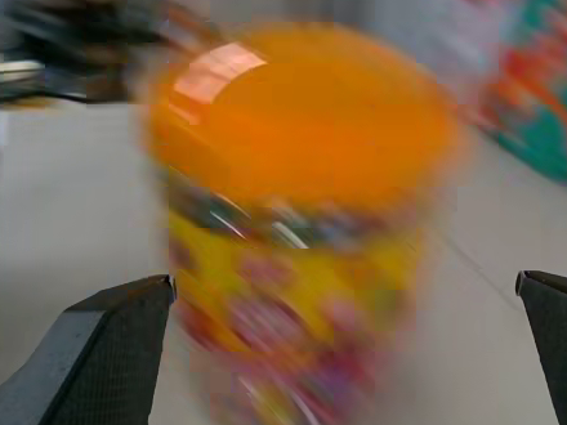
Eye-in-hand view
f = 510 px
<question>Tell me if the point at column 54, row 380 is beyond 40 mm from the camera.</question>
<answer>yes</answer>
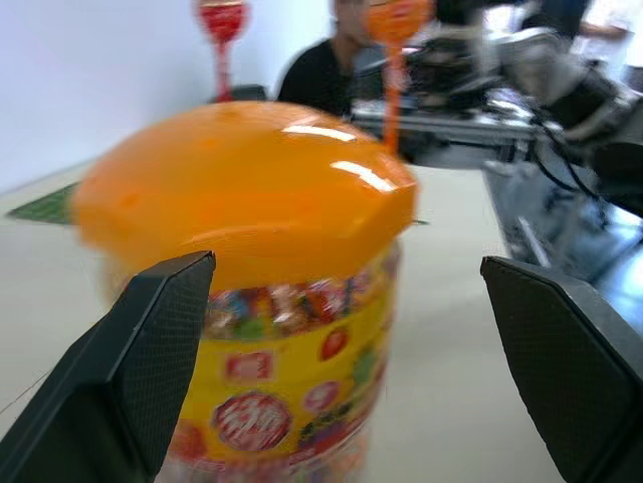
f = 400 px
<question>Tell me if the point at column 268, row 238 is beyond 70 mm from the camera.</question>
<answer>yes</answer>
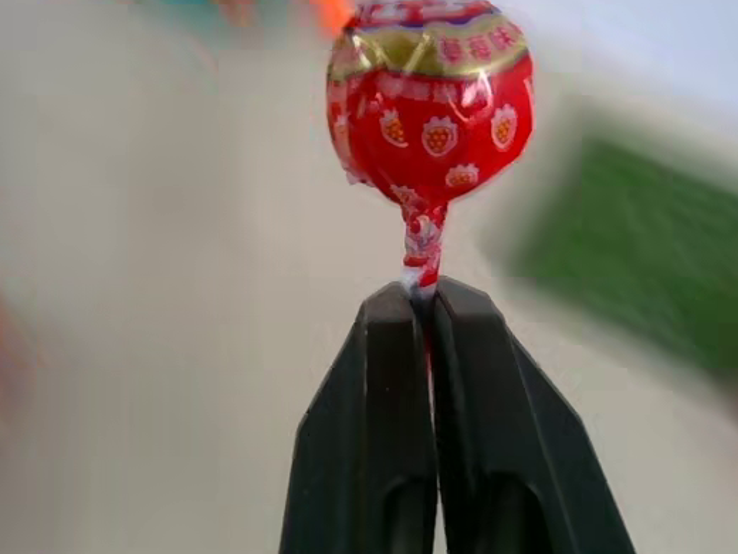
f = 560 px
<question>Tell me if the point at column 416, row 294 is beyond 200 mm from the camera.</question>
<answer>no</answer>
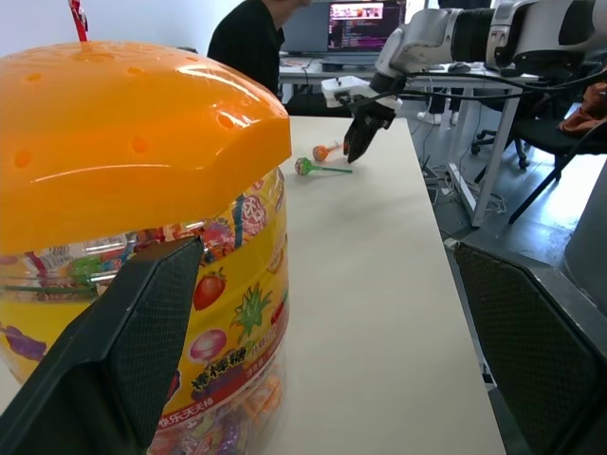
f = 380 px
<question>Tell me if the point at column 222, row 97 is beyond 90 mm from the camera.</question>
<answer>yes</answer>
